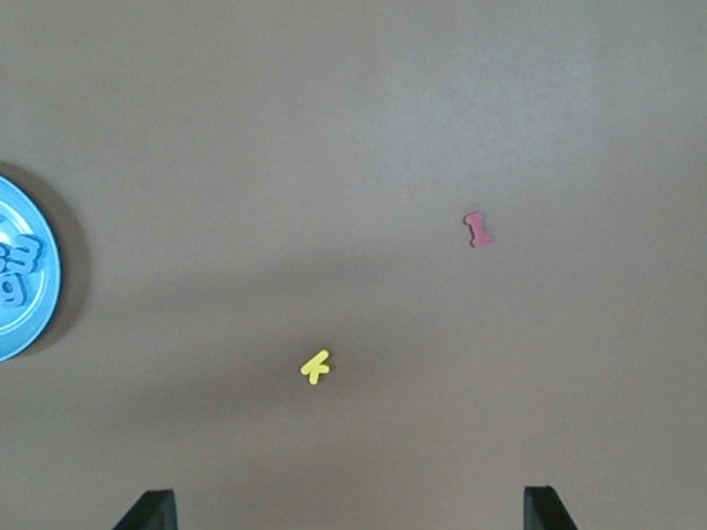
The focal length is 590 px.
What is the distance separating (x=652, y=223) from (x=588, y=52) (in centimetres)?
17.7

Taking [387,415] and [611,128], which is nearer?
[611,128]

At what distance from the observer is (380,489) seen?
618 mm

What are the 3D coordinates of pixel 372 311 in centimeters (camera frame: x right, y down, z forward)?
(2.0, 4.7, 59.1)

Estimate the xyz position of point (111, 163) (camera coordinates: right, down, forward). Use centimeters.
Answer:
(-23.1, -9.7, 58.3)

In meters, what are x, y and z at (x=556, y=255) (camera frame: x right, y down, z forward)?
(0.203, -0.010, 0.576)

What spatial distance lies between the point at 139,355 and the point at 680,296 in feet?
1.81

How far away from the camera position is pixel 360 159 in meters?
0.57

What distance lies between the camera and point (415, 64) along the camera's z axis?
55.7 centimetres

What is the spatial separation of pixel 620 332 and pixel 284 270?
1.138ft

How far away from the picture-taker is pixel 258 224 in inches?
23.03

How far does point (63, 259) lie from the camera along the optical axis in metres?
0.60

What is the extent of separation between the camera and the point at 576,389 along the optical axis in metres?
0.59

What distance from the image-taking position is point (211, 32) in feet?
1.84

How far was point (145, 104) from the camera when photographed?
0.57 meters

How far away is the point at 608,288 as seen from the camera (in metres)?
0.58

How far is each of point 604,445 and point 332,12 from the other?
51.2cm

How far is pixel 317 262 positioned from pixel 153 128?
20.1 cm

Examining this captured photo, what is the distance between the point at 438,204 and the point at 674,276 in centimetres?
25.0

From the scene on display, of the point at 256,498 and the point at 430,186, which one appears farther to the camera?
the point at 256,498
